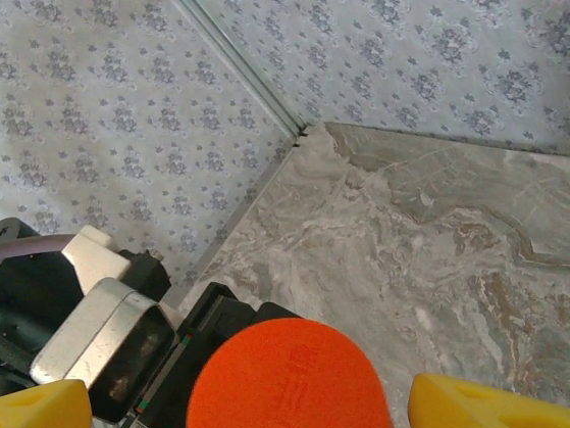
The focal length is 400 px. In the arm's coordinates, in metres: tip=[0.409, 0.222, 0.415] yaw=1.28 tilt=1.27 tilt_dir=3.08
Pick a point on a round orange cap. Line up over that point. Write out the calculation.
Round orange cap: pixel (289, 409)
Spot straight below the gripper: below the picture
Gap right in the picture ≈ 0.017 m
Gap up in the picture ≈ -0.011 m (as if seen from straight overhead; perspective puts the point's pixel above the landing spot)
Picture right, in the arm's axes = (cos(yaw), sin(yaw)) = (cos(1.28), sin(1.28)) = (0.287, 0.958)
Picture up, in the arm's axes = (-sin(yaw), cos(yaw)) = (-0.958, 0.287)
Move = gap right × picture right + gap up × picture up = 0.017 × (0.287, 0.958) + (-0.011) × (-0.958, 0.287) = (0.015, 0.013) m
New position = tip + move = (0.409, 0.222) + (0.015, 0.013) = (0.424, 0.235) m
Distance to move = √(0.015² + 0.013²) = 0.01985 m
Lined up to begin with (within 0.02 m)? 0.01985 < 0.02, so yes
